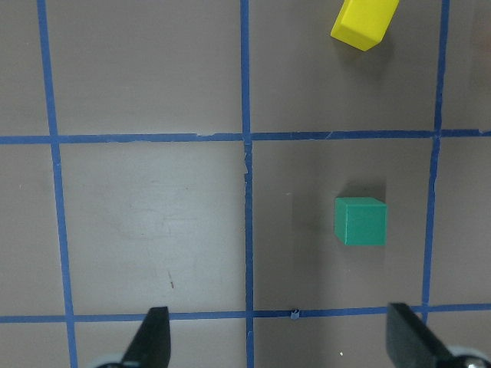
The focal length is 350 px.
Input: Is the yellow block leftwards compared to the claw? Reply YES or NO.
Output: NO
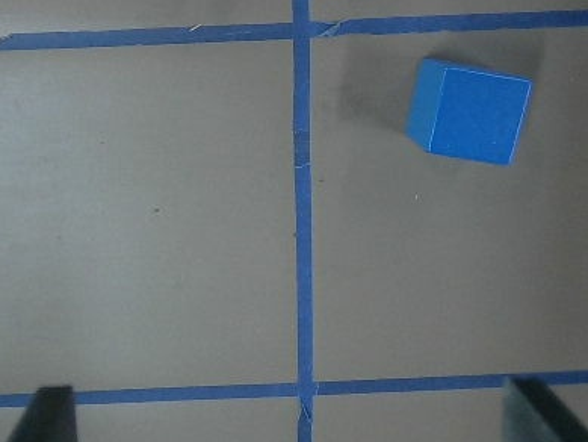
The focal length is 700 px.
Input: Is the blue block leftwards compared to the claw? Reply YES or NO.
Output: NO
